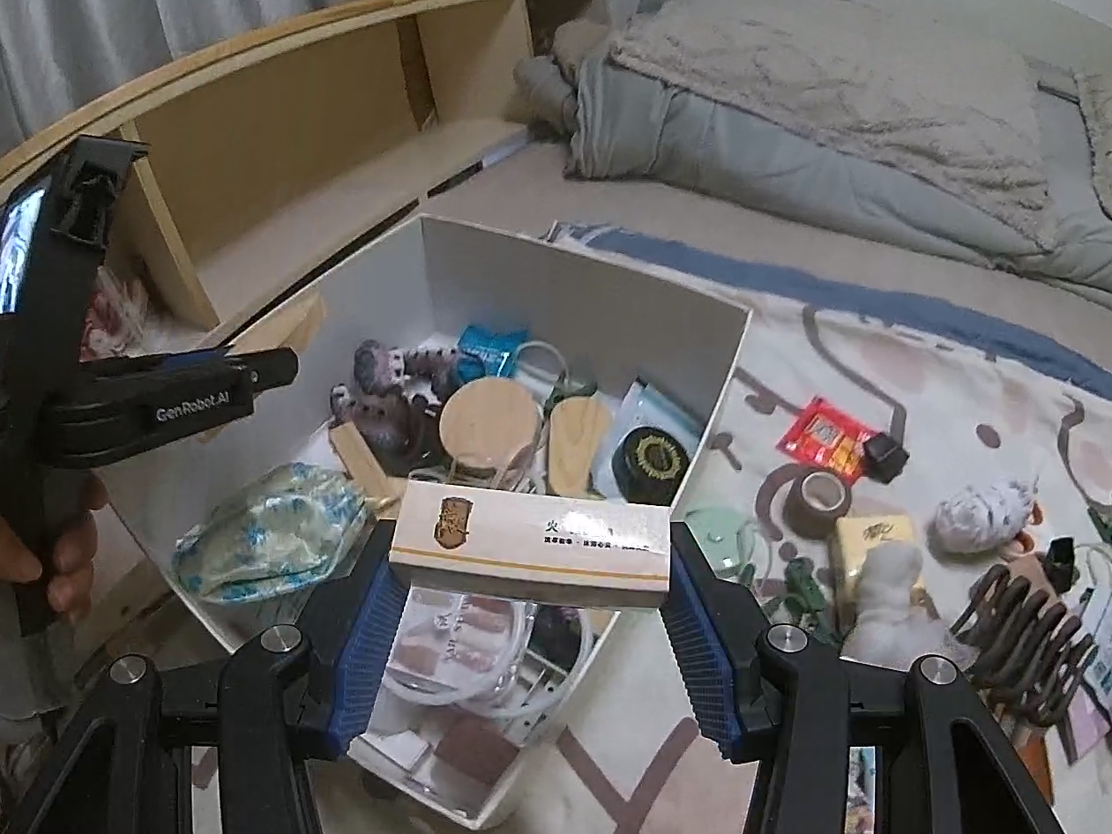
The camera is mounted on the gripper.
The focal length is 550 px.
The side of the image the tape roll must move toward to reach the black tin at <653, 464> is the left.
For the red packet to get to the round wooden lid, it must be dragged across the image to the left.
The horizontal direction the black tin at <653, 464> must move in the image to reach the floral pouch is left.
